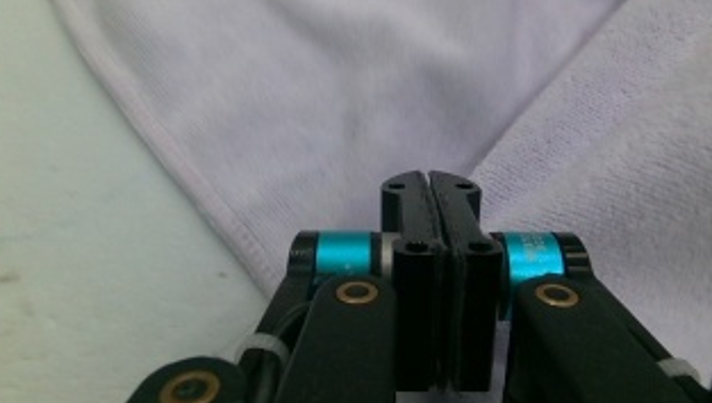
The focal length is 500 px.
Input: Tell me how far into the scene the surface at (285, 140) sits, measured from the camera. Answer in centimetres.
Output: 15.0
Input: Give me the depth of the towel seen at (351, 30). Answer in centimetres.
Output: 16.7
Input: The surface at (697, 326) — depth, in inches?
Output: 4.2
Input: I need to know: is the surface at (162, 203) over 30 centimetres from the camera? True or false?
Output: False
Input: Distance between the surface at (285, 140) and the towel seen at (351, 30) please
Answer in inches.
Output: 1.9
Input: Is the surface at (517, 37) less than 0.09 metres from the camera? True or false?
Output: False
